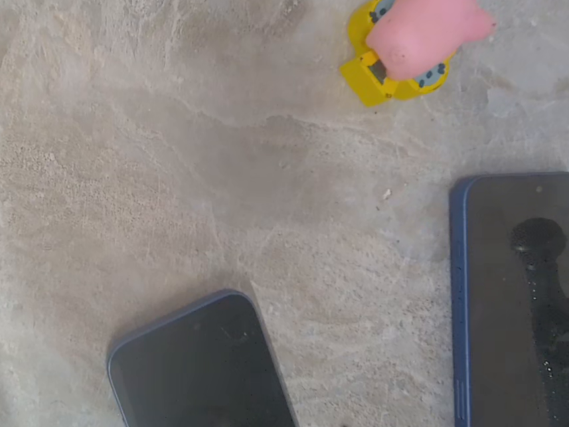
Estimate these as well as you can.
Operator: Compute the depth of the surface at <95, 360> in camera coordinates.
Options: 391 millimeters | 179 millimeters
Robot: 179 millimeters
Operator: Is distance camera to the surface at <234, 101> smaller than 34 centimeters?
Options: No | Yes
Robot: Yes
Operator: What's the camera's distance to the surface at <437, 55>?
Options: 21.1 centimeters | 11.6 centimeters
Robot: 21.1 centimeters
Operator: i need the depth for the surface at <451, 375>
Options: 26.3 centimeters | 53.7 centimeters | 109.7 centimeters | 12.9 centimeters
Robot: 26.3 centimeters
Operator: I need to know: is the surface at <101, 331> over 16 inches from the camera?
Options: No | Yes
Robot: No
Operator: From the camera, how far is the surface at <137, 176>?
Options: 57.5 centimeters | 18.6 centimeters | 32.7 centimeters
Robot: 18.6 centimeters
